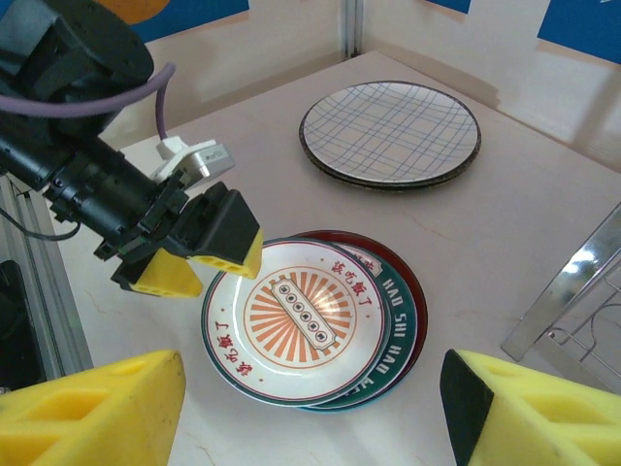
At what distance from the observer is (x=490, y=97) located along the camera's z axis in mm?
660

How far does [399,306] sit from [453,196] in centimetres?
22.0

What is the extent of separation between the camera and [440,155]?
52.9 centimetres

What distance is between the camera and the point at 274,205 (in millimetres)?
534

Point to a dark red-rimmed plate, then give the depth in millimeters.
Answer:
[407,270], 411 millimeters

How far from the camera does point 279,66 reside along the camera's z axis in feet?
2.642

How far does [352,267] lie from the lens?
411mm

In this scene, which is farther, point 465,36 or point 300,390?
point 465,36

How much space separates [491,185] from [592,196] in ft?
0.423

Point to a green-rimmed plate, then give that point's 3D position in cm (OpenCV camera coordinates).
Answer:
[400,324], at (8.9, 8.9, 36.8)

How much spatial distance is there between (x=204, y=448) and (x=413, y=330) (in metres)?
0.219

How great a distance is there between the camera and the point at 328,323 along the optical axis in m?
0.377

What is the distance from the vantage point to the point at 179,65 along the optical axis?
68.7 centimetres

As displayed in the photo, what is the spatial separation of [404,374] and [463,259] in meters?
0.182

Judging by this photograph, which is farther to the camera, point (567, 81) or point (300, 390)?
point (567, 81)

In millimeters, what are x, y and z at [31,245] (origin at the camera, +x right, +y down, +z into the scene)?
(-380, 17, 517)

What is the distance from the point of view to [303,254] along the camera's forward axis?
0.422 meters

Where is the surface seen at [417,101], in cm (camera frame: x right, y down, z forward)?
(17.9, -21.6, 62.4)

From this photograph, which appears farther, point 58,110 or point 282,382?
point 282,382
